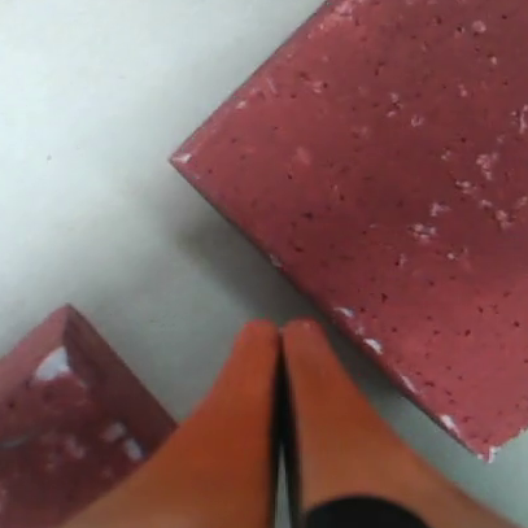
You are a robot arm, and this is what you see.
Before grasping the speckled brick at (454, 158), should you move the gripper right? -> Yes.
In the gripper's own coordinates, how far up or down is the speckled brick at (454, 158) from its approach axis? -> Up 0.025 meters.
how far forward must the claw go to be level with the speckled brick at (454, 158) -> 0.054 meters.
